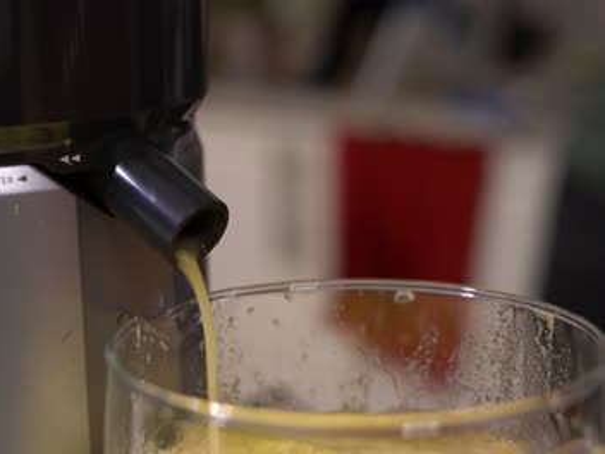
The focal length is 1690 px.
Looking at this picture, how long is the red object in background near x=408, y=241 (metres)? Number only. 0.5
What's the camera's distance to the red object in background near x=408, y=241 (metres)? Number only. 3.4
0.3m: is the red object in background near x=408, y=241 wider than that? Answer yes or no. No.
